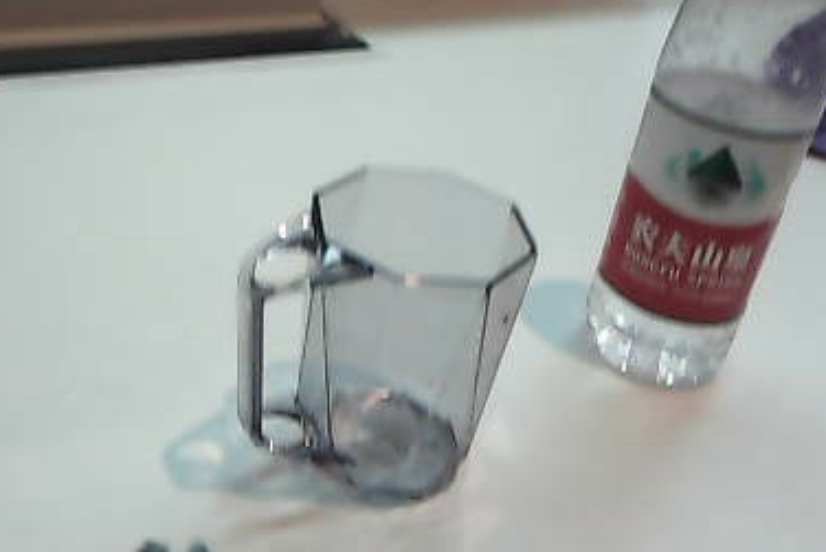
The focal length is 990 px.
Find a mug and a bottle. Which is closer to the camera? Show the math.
Mug: pixel (405, 326), depth ≈ 33.1 cm
Bottle: pixel (715, 126), depth ≈ 39.2 cm
Compare the depths: 33.1 < 39.2
Answer: mug
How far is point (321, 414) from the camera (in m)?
0.366
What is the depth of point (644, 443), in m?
0.414
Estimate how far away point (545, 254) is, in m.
0.540
